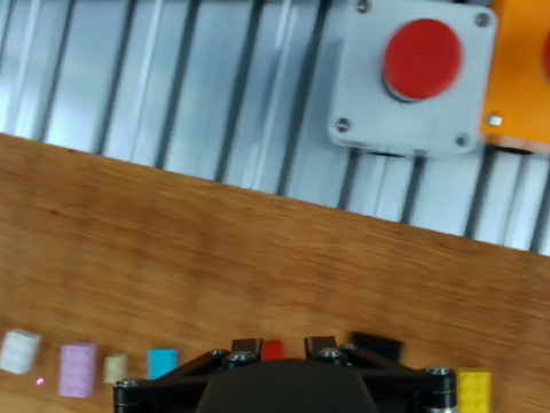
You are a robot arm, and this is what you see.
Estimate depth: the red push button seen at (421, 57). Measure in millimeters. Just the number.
223
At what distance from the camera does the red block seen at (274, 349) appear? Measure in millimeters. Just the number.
320
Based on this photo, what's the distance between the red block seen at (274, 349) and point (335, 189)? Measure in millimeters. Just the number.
106
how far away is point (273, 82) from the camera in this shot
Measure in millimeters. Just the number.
328
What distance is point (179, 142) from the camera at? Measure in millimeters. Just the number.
334
